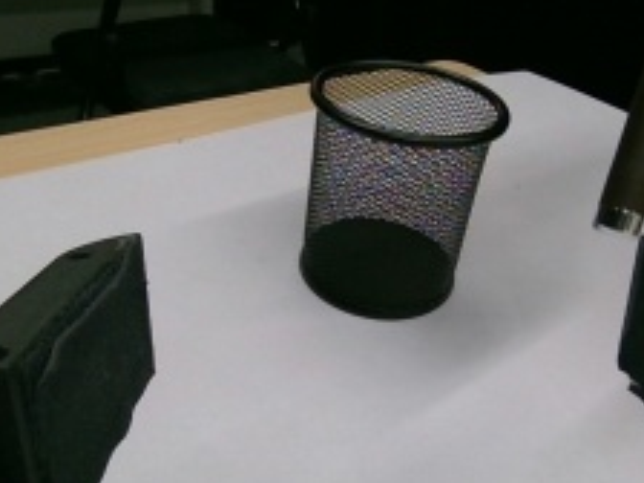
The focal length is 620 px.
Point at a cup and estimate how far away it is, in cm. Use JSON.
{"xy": [401, 176], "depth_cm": 25.7}
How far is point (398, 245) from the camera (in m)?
0.28
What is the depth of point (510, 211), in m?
0.40
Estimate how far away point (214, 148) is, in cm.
42.1
